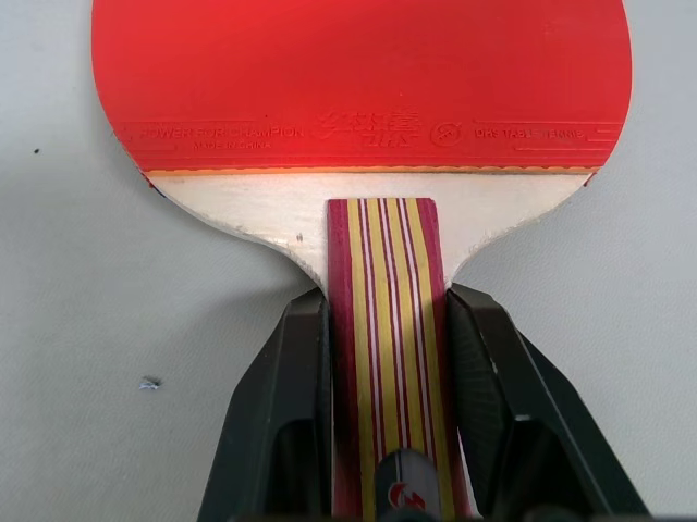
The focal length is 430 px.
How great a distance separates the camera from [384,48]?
0.110m

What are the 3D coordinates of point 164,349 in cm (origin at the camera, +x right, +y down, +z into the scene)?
(-4.3, 2.2, 10.3)

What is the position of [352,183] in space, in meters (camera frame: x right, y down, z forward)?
(0.002, -0.018, 0.101)

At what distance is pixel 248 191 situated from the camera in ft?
0.323

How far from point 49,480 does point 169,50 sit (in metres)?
0.102

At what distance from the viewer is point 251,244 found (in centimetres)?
11.6

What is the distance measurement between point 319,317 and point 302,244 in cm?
2.4

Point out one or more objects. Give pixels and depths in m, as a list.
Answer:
- table tennis paddle [359, 76]: 0.107 m

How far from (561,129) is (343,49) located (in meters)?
0.060

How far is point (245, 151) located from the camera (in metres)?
0.101

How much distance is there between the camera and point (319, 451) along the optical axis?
6.1cm

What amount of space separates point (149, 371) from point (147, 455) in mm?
18

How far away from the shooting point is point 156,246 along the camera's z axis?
11.2 cm

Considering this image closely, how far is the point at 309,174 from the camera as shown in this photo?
0.100 m

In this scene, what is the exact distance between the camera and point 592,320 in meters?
0.118
